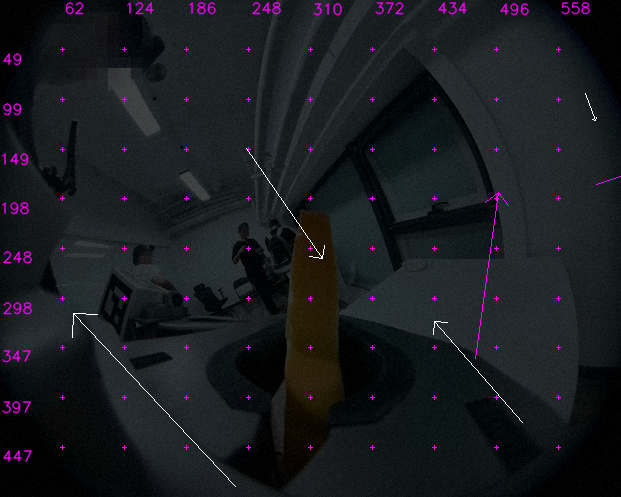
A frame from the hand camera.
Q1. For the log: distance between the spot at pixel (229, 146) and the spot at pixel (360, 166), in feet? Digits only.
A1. 8.3

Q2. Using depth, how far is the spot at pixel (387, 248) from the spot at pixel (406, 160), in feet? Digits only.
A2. 2.6

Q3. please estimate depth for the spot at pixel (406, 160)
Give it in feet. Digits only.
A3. 2.9

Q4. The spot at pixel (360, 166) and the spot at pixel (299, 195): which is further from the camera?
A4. spot at pixel (299, 195)

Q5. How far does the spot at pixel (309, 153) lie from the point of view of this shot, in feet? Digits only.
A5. 4.7

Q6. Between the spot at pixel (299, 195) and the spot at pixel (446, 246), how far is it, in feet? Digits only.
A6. 6.8

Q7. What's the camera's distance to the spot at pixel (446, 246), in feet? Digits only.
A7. 2.8

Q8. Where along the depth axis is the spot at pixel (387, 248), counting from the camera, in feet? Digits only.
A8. 4.3

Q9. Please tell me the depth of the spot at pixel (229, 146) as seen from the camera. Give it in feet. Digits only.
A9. 7.3

